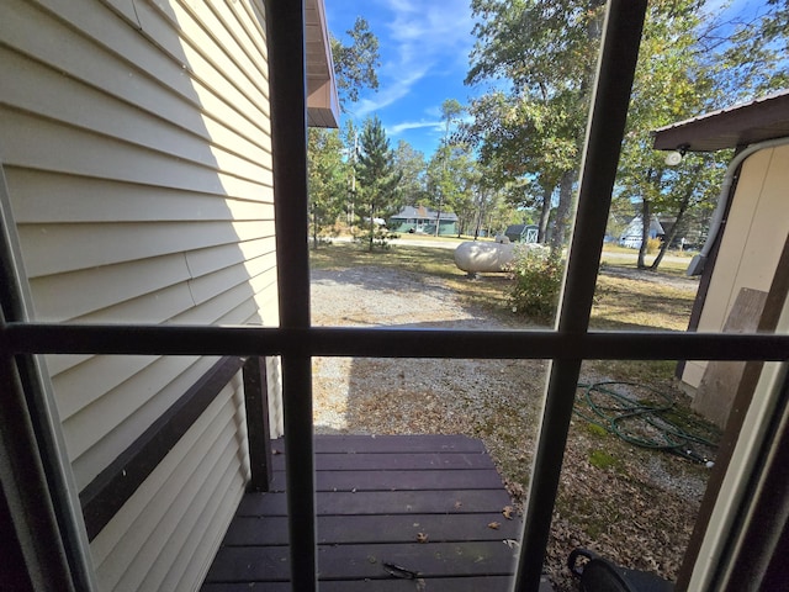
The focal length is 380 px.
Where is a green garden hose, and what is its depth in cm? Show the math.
Pixel: (645, 418)
Opposite edges: (578, 391), (715, 447)
Span in the image = sqrt((715 - 578)^2 + (447 - 391)^2) = 148 px
True span ≈ 130.0 cm
Depth = focal length * true span / span in the image = 380 * 130.0 / 148 = 333.8 cm
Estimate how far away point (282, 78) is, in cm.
87.4
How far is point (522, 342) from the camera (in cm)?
96.4
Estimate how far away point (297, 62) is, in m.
0.867
